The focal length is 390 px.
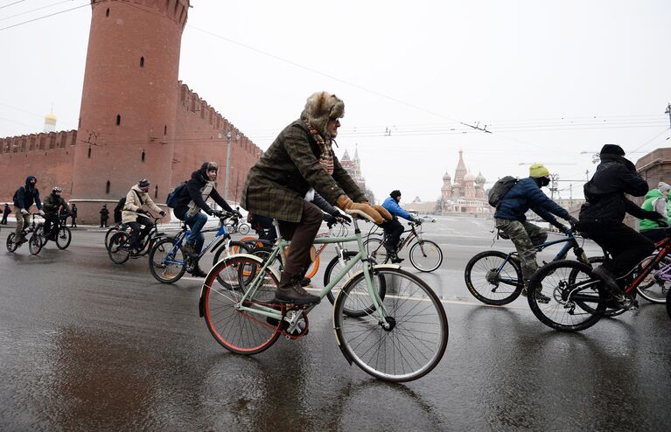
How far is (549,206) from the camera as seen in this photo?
479 cm

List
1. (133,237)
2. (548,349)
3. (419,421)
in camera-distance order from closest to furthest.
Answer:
(419,421) < (548,349) < (133,237)

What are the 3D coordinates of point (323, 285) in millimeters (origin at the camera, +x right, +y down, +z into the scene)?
(-188, 1067, 6004)

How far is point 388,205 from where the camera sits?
323 inches

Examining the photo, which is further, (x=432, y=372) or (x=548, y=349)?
(x=548, y=349)

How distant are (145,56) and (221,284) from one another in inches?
1306

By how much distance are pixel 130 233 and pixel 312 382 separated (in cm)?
714

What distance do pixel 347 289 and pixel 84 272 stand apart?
5936mm

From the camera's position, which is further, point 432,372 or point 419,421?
point 432,372

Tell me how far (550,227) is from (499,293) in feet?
132

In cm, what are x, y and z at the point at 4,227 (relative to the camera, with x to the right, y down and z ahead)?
(-1862, 66, 2203)

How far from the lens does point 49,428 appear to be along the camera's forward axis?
194cm

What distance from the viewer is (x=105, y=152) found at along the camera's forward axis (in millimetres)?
29547

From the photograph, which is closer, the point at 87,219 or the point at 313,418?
the point at 313,418

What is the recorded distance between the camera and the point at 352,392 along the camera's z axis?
7.87 ft

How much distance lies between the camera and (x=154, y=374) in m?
2.62

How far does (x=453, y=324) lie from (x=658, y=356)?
1623 millimetres

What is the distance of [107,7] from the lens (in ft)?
98.2

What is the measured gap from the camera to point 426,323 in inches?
104

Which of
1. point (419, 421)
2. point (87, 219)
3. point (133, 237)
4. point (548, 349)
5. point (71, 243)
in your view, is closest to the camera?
point (419, 421)

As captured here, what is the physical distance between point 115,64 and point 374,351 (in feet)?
112

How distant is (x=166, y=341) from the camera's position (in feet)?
10.8

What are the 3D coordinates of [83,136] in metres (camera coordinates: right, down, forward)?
(-19.16, -6.02, 29.77)
